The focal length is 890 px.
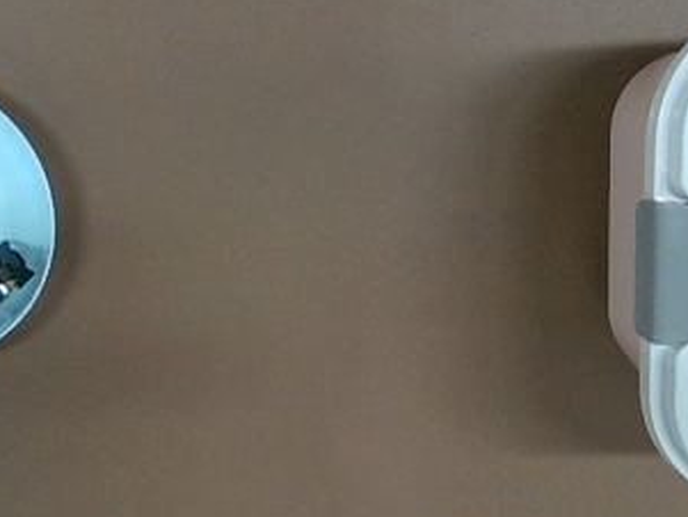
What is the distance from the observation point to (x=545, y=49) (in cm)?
53.5

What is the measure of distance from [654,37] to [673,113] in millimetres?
159

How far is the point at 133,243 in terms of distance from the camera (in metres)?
0.547

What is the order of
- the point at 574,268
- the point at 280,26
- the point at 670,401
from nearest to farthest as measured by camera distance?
the point at 670,401
the point at 280,26
the point at 574,268

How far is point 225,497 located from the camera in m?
0.584

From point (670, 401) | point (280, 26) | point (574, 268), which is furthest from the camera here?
point (574, 268)

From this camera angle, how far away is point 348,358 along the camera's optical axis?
568mm

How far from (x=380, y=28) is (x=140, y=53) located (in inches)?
5.72

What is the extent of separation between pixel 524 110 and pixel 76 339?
31.3 cm

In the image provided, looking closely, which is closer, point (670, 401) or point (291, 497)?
point (670, 401)

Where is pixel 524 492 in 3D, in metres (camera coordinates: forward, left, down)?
(0.592, -0.113, 0.150)

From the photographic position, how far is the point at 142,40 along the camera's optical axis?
522 mm

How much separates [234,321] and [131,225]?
0.291 feet

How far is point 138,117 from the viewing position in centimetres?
53.1

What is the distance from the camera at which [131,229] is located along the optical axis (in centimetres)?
54.5

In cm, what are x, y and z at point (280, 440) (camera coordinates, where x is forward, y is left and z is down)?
(57.8, 4.3, 11.7)

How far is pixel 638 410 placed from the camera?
584mm

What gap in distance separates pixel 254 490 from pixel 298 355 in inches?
3.80

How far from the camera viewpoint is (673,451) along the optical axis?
17.04 inches

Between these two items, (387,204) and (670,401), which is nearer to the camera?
(670,401)

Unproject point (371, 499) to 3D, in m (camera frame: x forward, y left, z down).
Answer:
(0.589, -0.016, 0.156)

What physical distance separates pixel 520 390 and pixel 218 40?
11.32 inches
